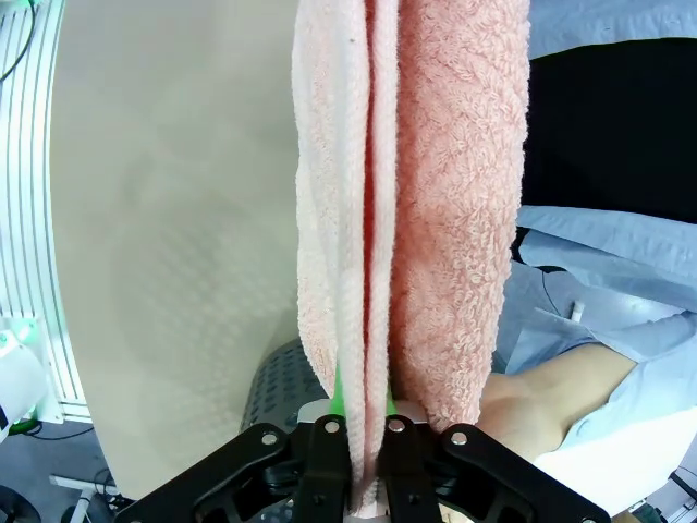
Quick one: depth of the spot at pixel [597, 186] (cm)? About 37 centimetres.
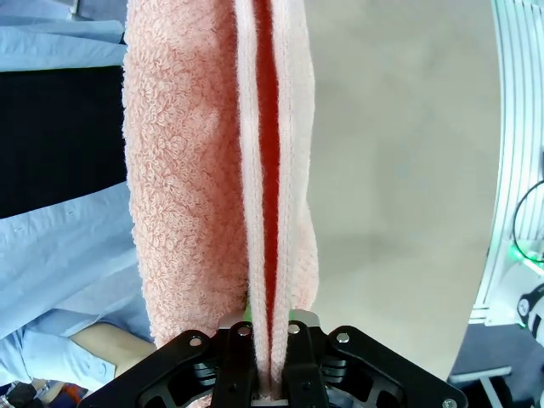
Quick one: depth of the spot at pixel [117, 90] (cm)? About 42 centimetres.
